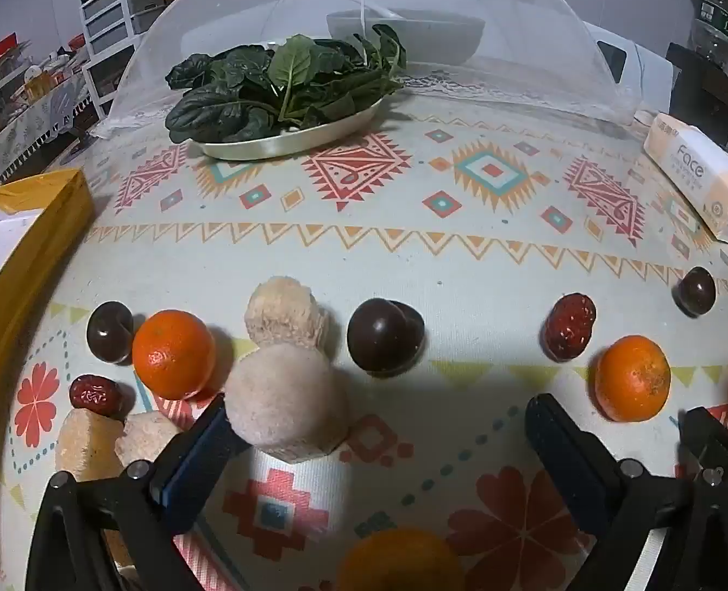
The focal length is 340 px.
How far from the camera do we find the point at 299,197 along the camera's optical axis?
19.2 cm

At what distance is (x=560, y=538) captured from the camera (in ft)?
0.256

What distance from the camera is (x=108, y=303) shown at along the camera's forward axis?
4.88 inches

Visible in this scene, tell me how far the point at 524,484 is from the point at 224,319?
14.0 centimetres

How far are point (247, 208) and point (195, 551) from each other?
0.588ft

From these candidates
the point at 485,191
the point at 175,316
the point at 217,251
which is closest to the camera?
the point at 175,316

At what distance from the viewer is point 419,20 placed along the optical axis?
0.776 ft

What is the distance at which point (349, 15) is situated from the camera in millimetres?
317

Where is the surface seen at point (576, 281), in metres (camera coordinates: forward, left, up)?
(0.145, -0.108, 0.008)

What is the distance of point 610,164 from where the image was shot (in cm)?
21.9

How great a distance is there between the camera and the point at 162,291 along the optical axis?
0.155 metres

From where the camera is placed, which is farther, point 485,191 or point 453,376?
point 485,191

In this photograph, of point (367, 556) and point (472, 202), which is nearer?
point (367, 556)

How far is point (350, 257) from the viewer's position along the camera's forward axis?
16.0 centimetres

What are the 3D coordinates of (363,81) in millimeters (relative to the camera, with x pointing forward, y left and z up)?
(193, 3, 144)

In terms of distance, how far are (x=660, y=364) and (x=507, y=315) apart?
7.1 centimetres

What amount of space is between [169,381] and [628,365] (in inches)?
6.46

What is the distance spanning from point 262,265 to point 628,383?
0.168 m

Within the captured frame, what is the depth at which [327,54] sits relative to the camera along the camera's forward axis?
19.0 cm

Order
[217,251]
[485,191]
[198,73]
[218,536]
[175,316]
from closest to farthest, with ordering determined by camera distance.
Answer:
[218,536], [175,316], [217,251], [485,191], [198,73]

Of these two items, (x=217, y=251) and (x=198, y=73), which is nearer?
(x=217, y=251)

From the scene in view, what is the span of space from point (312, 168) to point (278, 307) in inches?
5.31

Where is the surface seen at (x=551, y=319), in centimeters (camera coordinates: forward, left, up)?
(11.8, -7.5, -1.0)
